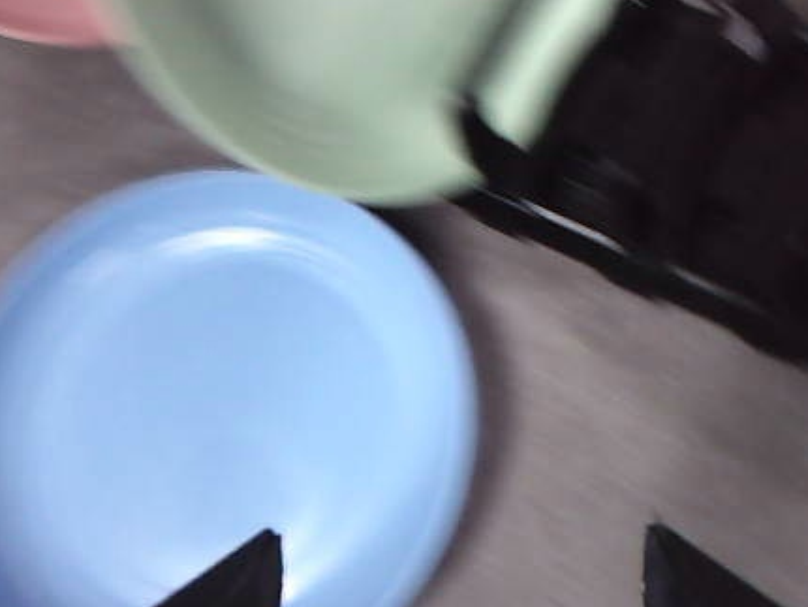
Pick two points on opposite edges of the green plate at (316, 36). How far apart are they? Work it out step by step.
True size ≈ 15.8 cm
Opposite edges: (124, 53), (579, 53)
Apparent size = 579 - 124 = 455 px
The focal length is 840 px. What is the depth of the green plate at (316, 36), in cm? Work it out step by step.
Distance = focal length · true size / apparent size = 840 · 15.8 / 455 = 29.2 cm
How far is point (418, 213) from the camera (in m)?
0.341
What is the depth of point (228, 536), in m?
0.315
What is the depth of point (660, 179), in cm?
30.7
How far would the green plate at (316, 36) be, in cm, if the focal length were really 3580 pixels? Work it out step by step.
Distance = focal length · true size / apparent size = 3580 · 15.8 / 455 = 124.3 cm
